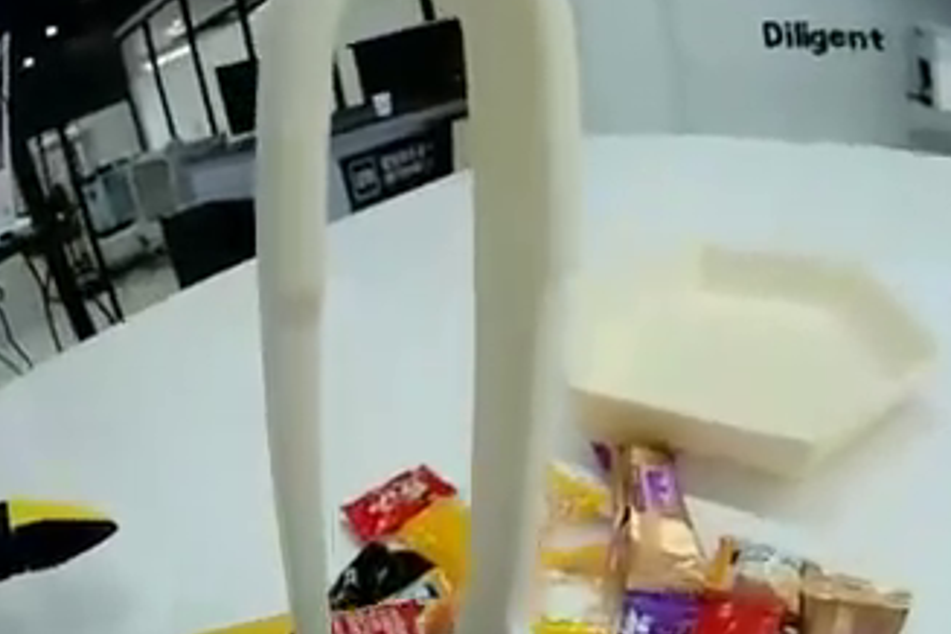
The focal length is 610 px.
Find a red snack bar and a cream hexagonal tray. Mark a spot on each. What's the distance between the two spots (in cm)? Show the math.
Red snack bar: at (370, 516), depth ≈ 25.5 cm
Cream hexagonal tray: at (757, 362), depth ≈ 29.5 cm
Offset in the image plane ≈ 22.0 cm
Depth offset = 29.5 - 25.5 = 4.0 cm
Total distance = √(offset in the image plane² + depth offset²) = √(22.0² + 4.0²) = 22.4 cm
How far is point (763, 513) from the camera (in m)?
0.209
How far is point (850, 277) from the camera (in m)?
0.299
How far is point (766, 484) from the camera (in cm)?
22.2
